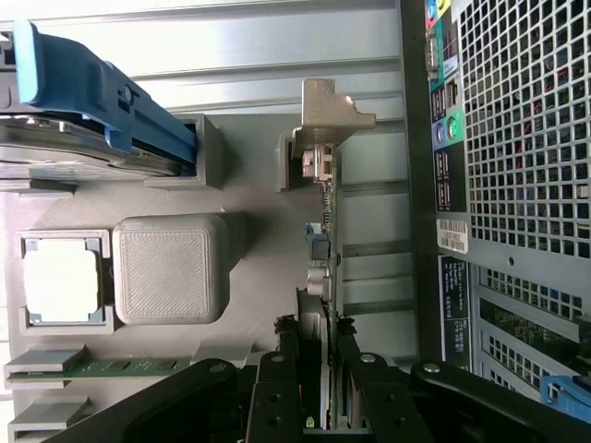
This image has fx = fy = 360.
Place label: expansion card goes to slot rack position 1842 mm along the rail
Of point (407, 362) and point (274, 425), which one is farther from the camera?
point (407, 362)
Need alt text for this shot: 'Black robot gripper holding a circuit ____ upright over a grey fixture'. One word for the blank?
Board
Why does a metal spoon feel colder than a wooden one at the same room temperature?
Metal conducts heat away from your hand faster than wood does.
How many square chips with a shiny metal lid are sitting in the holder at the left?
There is one chip with a metal lid at the left.
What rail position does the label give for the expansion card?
The label gives 1842 mm along the rail.
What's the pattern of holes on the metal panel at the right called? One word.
Grid
